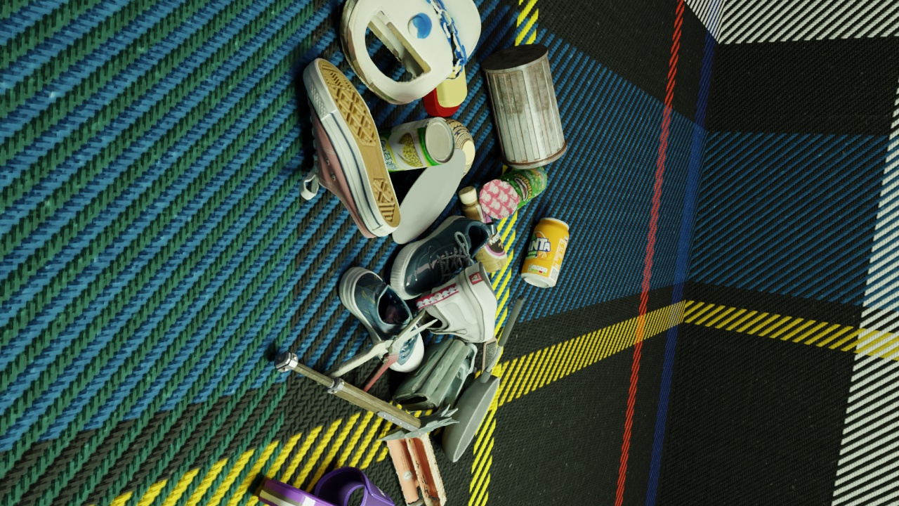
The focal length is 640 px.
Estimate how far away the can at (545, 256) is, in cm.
142.3
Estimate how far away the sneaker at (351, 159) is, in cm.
84.1
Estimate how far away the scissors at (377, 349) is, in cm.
95.2
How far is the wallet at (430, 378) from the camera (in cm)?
108.4
